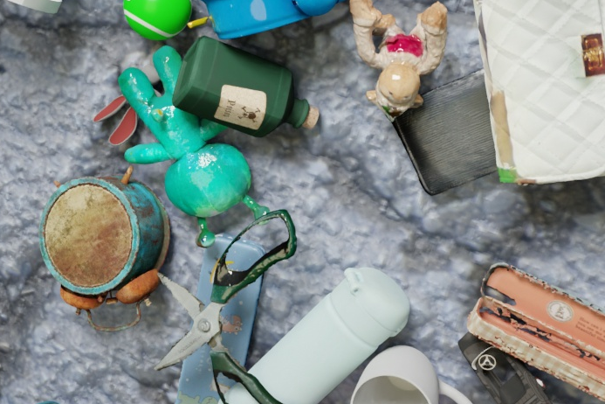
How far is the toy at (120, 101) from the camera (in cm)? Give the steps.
Edges: (151, 56), (95, 121)
Actual span ≈ 8.6 cm
Span in the image = √((151 − 95)² + (121 − 56)²) = 86 px
Focal length ≈ 800 px
Depth = focal length × actual span / span in the image = 800 × 8.6 / 86 = 80.0 cm
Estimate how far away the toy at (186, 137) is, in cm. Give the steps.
Edges: (155, 51), (260, 217)
Actual span ≈ 18.7 cm
Span in the image = √((260 − 155)² + (217 − 51)²) = 196 px
Depth = focal length × actual span / span in the image = 800 × 18.7 / 196 = 76.3 cm
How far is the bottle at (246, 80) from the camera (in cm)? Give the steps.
Edges: (181, 65), (317, 120)
Actual span ≈ 13.5 cm
Span in the image = √((317 − 181)² + (120 − 65)²) = 147 px
Depth = focal length × actual span / span in the image = 800 × 13.5 / 147 = 73.5 cm
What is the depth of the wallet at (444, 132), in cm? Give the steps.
Edges: (392, 124), (485, 87)
Actual span ≈ 8.8 cm
Span in the image = √((485 − 392)² + (124 − 87)²) = 100 px
Depth = focal length × actual span / span in the image = 800 × 8.8 / 100 = 70.4 cm
